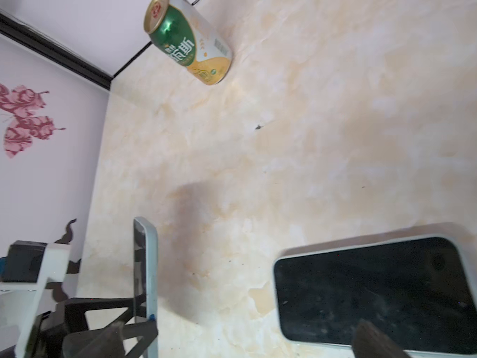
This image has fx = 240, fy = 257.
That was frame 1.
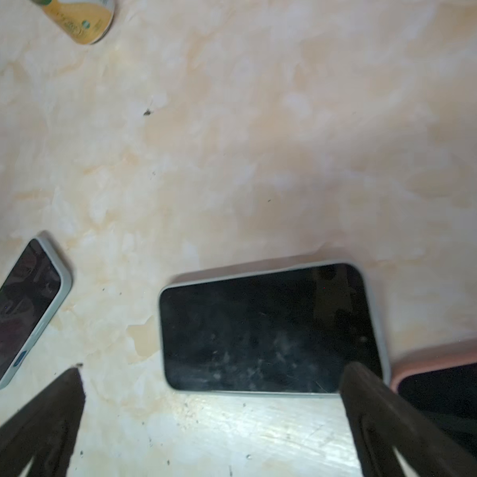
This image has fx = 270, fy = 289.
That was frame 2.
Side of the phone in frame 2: left.
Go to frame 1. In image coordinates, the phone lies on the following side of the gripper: right.
